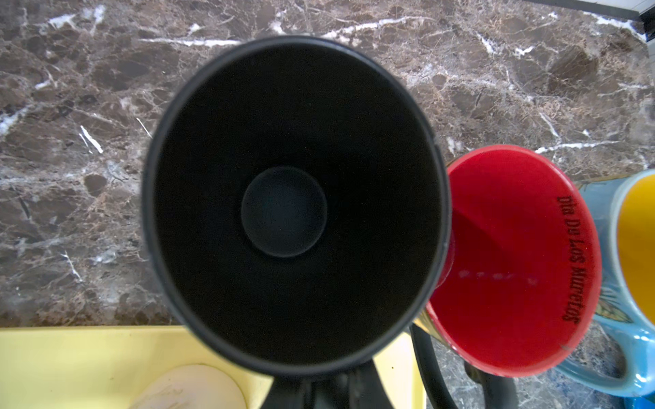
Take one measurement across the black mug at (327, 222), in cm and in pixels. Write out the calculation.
Actual span ~ 8.2 cm
Edge pixels: (143, 221), (450, 223)
Span in the image = sqrt((450 - 143)**2 + (223 - 221)**2) = 307 px
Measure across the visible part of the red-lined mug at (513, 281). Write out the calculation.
Actual span ~ 10.4 cm
Edge pixels: (497, 375), (537, 154)
Span in the image = sqrt((537 - 497)**2 + (375 - 154)**2) = 225 px
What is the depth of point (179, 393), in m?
0.154
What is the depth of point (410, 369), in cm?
20.5
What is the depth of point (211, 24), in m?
0.213
